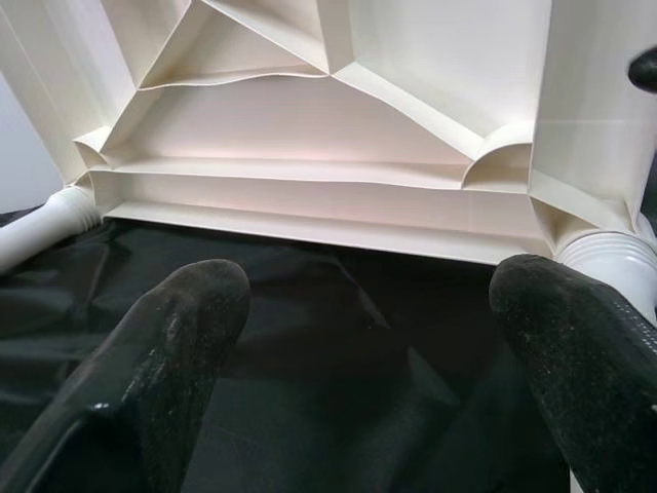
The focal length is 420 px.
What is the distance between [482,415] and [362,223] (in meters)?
0.159

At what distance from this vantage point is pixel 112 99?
37.9cm

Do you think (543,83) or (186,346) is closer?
(186,346)

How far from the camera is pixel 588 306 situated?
69 millimetres

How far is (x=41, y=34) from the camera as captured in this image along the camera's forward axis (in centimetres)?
35.3

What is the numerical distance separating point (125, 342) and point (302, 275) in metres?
0.253

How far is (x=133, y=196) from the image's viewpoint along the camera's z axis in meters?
0.424

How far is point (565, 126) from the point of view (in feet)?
0.712

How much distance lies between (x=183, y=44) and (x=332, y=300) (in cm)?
20.8

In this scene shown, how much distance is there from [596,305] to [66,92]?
454mm

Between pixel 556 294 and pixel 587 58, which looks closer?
pixel 556 294

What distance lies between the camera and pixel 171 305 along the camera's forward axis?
7.0cm

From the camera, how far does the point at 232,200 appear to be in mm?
359

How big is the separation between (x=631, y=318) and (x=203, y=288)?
0.073 m

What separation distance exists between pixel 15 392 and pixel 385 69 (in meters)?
0.297

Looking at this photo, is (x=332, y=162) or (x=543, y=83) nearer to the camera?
(x=543, y=83)

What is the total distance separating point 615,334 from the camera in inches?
2.46

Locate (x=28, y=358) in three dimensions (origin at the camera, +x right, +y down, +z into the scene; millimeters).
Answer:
(-202, 75, 271)

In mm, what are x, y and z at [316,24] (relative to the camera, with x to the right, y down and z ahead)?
(-10, -128, 239)

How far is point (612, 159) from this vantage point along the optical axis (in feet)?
0.706

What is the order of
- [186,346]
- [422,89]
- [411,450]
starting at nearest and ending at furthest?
[186,346] < [411,450] < [422,89]

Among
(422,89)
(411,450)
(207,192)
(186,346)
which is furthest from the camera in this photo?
(207,192)

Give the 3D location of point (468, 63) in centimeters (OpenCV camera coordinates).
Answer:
(7.7, -10.4, 23.6)
